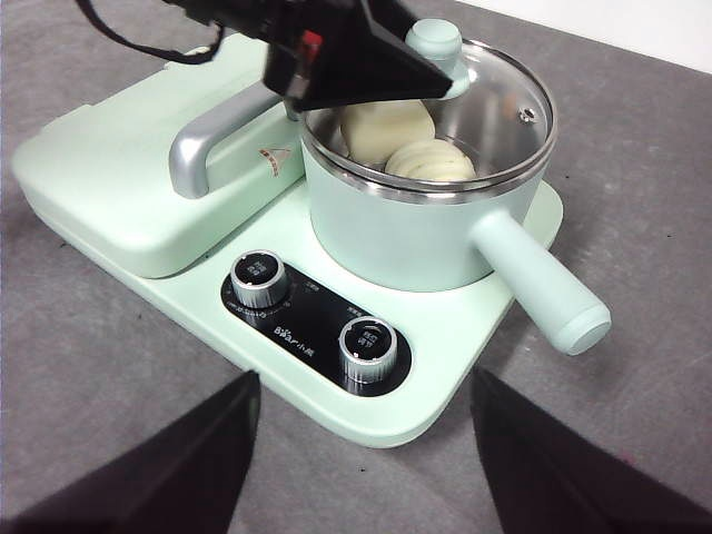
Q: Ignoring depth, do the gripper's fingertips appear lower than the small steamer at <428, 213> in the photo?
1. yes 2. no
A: 1
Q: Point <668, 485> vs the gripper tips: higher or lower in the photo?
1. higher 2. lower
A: 2
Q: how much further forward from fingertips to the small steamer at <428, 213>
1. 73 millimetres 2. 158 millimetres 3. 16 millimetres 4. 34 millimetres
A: 2
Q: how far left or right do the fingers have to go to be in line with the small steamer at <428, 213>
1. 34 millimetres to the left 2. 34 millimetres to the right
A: 2
